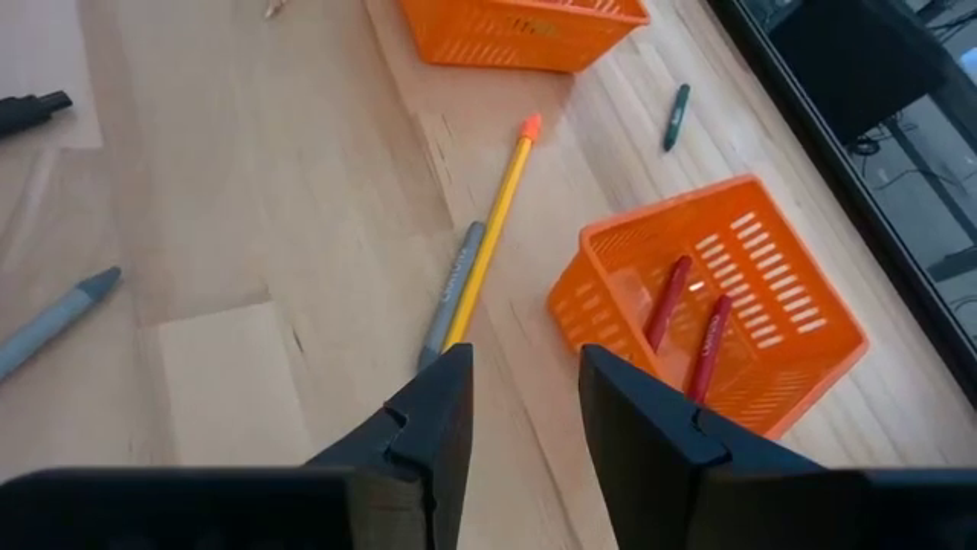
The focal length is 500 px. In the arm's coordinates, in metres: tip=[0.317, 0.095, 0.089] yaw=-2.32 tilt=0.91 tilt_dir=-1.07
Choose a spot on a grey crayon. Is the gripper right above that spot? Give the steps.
Grey crayon: pixel (93, 289)
Where the gripper would land: (409, 442)
Error right in the image ~ -0.118 m
Error up in the image ~ 0.040 m
Image right, in the arm's axes = (cos(yaw), sin(yaw)) = (cos(-2.32), sin(-2.32)) = (-0.681, -0.732)
Image up, in the arm's axes = (-sin(yaw), cos(yaw)) = (0.732, -0.681)
Move = error right * image right + error up * image up = -0.118 * (-0.681, -0.732) + 0.040 * (0.732, -0.681) = (0.110, 0.059) m
Target = tip + move = (0.317, 0.095) + (0.110, 0.059) = (0.427, 0.154) m
Distance to move = sqrt(0.110**2 + 0.059**2) = 0.125 m
Lined up (within 0.02 m)? 0.125 >= 0.02, so no
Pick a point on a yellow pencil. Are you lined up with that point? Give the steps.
Yellow pencil: pixel (530, 127)
Where the gripper would land: (409, 442)
Error right in the image ~ 0.058 m
Error up in the image ~ 0.185 m
Image right, in the arm's axes = (cos(yaw), sin(yaw)) = (cos(-2.32), sin(-2.32)) = (-0.681, -0.732)
Image up, in the arm's axes = (-sin(yaw), cos(yaw)) = (0.732, -0.681)
Move = error right * image right + error up * image up = 0.058 * (-0.681, -0.732) + 0.185 * (0.732, -0.681) = (0.096, -0.168) m
Target = tip + move = (0.317, 0.095) + (0.096, -0.168) = (0.413, -0.073) m
Distance to move = sqrt(0.096**2 + (-0.168)**2) = 0.193 m
Lined up (within 0.02 m)? 0.193 >= 0.02, so no
